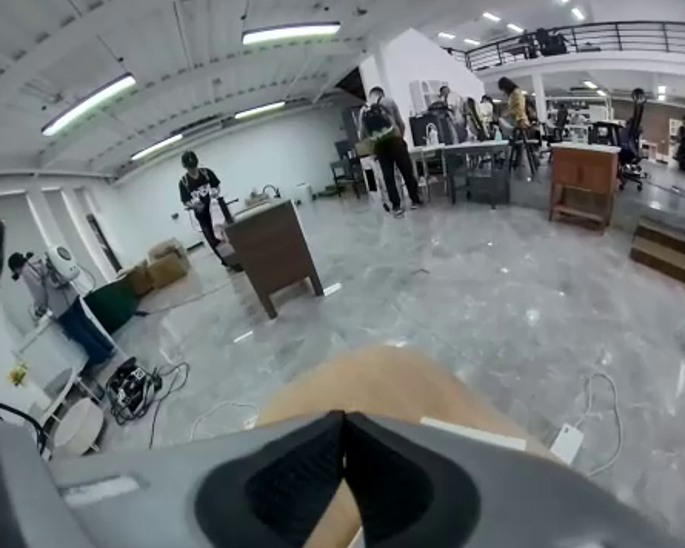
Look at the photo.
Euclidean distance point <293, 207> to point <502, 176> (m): 2.63
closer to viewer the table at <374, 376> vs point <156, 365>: table at <374, 376>
